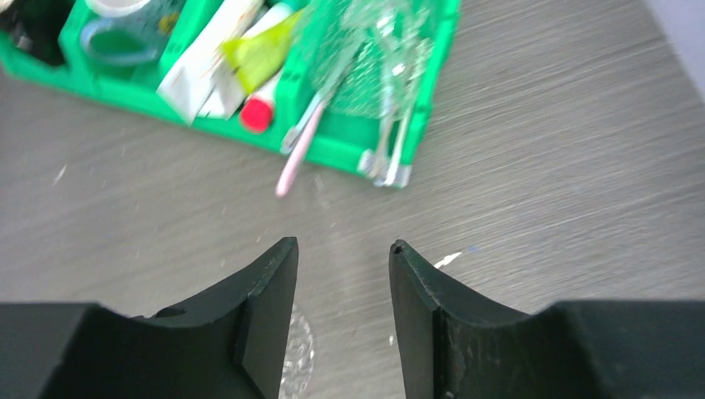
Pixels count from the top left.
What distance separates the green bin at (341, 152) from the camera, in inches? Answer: roughly 13.1 inches
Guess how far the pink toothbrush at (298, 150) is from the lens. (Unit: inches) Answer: roughly 12.2 inches
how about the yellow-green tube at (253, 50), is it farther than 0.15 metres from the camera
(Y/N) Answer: Y
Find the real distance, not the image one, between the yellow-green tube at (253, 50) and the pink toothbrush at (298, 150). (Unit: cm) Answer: roughly 9.6 centimetres
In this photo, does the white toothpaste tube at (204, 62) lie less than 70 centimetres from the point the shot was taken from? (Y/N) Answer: Y
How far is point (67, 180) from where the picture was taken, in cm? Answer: roughly 41.7 centimetres
